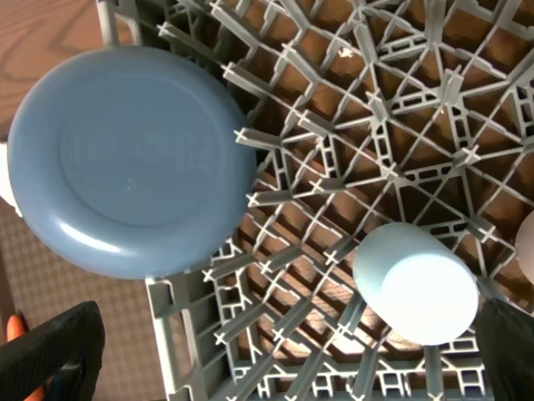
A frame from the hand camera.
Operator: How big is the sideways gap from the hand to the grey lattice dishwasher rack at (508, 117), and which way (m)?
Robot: 0.18 metres to the right
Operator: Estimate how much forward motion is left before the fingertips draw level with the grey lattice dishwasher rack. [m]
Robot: 0.23 metres
